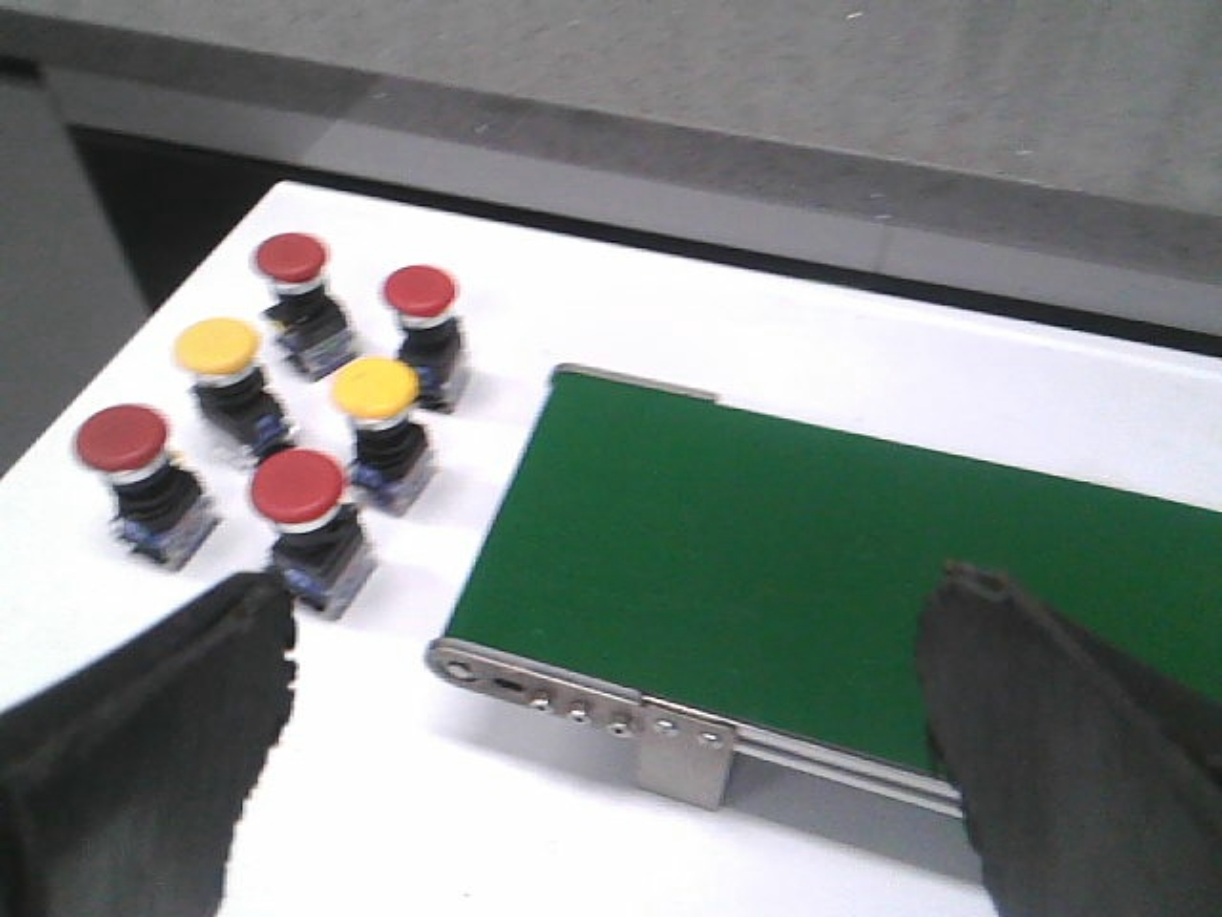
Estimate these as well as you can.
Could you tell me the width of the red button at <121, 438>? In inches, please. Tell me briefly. To grasp the red button at <121, 438>, the gripper must open about 1.4 in.
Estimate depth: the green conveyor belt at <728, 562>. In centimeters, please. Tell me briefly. The distance between the lens and the green conveyor belt at <728, 562> is 37.1 cm.
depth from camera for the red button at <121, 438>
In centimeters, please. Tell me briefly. The distance between the lens and the red button at <121, 438> is 39.4 cm.
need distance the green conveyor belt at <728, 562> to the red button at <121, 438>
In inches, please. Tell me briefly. From the green conveyor belt at <728, 562> to the red button at <121, 438> it is 10.1 in.
